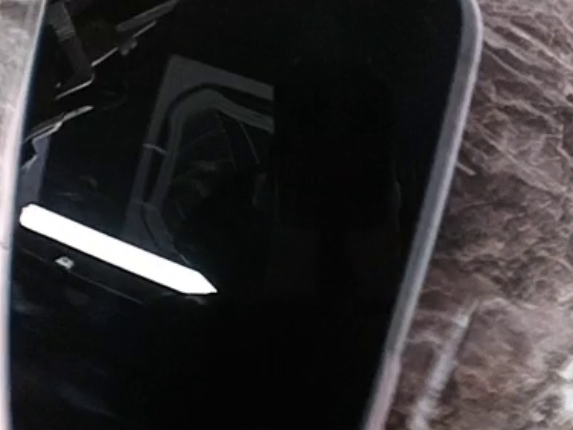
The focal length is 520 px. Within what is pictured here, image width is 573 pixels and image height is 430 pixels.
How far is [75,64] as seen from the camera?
0.096m

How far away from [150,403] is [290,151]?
59mm

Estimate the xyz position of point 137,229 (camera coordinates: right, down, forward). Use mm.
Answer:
(-29, 3, 99)

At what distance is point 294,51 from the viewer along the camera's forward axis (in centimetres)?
9.5

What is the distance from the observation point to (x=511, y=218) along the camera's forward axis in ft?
0.323

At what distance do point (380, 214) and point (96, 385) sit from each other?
0.226 feet

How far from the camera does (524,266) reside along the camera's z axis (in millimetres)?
99

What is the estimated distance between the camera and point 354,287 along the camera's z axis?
0.100 metres

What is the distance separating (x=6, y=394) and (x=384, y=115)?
102mm

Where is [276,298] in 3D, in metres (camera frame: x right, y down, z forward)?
(-0.002, 0.016, 0.100)

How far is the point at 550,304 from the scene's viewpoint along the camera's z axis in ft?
0.328

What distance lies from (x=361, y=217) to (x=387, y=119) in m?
0.019

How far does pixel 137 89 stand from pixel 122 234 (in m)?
0.028

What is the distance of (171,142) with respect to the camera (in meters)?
0.097

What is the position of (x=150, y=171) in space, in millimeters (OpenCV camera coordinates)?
(-26, -9, 98)

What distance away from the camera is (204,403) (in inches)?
4.04

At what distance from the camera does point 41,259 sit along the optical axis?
3.95 inches

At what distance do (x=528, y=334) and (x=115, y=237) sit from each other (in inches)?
3.45
